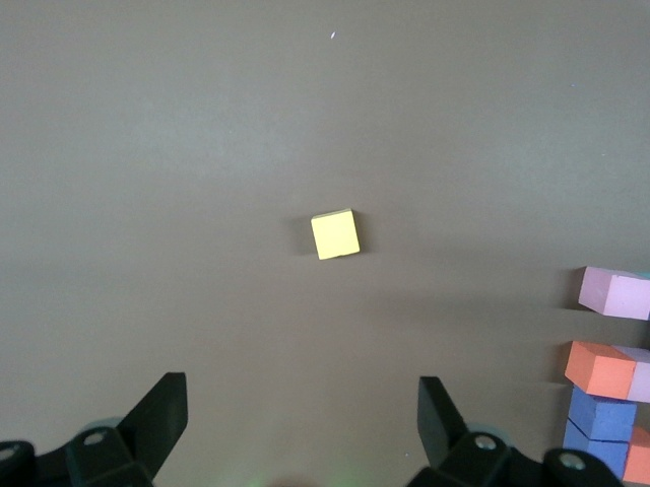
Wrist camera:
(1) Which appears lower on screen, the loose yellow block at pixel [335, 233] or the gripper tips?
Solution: The gripper tips
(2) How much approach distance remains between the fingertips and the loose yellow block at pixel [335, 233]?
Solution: About 15.7 inches
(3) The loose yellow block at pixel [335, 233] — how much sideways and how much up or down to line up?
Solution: Right by 0.8 inches, then up by 1.9 inches
